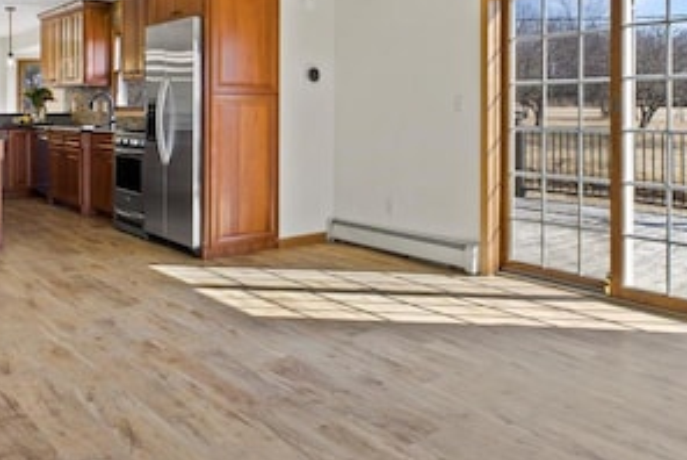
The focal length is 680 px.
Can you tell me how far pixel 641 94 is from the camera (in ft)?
13.0

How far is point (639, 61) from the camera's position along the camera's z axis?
3.96 m

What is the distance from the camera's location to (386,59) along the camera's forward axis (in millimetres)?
5416

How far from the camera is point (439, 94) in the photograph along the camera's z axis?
16.5 ft

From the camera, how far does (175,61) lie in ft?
17.7

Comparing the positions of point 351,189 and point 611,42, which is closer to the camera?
point 611,42

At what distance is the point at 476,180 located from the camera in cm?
486

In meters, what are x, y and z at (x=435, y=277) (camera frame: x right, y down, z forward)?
(0.65, 0.31, 4.85)

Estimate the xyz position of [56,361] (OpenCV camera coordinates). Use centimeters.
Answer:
(-131, 57, 331)

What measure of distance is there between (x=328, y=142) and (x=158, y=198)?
5.00 feet

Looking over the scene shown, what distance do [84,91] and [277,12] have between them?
4.93 m

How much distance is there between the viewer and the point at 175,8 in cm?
554

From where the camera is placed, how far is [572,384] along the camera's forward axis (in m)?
3.00

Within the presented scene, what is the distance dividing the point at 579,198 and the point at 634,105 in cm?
72

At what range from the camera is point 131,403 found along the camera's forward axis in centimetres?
288

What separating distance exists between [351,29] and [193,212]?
2.03 m

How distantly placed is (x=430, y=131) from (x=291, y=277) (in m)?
1.51

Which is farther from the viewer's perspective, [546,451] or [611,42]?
[611,42]

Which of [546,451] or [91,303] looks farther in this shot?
[91,303]

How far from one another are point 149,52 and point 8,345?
301cm

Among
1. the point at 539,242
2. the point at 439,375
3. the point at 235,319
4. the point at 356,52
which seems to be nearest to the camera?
the point at 439,375

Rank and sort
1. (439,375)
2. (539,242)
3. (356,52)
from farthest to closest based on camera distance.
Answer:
(356,52), (539,242), (439,375)

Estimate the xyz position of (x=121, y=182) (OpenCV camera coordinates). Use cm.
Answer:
(-210, -49, 656)
